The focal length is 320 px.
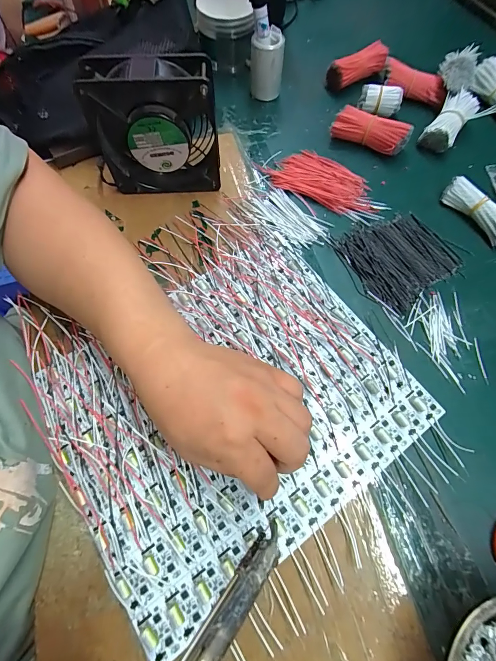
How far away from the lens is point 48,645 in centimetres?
21.9

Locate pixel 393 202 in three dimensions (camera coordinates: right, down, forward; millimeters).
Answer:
(172, -151, 373)

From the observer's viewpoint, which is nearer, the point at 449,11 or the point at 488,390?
the point at 488,390

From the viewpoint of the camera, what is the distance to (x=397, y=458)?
265mm

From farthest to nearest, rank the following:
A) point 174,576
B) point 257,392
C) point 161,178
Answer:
point 161,178, point 174,576, point 257,392

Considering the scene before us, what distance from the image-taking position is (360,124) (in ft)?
1.288

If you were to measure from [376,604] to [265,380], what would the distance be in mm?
181

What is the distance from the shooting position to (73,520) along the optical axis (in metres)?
0.247

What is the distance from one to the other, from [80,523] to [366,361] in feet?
0.905

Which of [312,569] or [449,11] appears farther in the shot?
[449,11]

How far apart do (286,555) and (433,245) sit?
1.107 feet

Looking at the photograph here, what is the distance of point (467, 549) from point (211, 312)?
0.931ft

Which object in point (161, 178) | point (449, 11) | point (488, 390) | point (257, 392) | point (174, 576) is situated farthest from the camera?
point (449, 11)

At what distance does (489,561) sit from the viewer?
24.0 centimetres

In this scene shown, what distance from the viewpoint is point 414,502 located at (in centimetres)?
25.4

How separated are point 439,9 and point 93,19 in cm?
59.8

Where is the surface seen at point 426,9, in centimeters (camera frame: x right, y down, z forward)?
(33.0, -59.5, 58.4)

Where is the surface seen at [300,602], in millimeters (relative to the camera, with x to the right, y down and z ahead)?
(38, 196, 228)

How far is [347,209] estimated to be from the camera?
1.210 feet

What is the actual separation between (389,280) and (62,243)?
0.993 feet

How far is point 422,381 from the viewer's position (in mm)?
292

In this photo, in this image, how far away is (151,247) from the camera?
0.347 meters

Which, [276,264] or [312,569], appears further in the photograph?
[276,264]
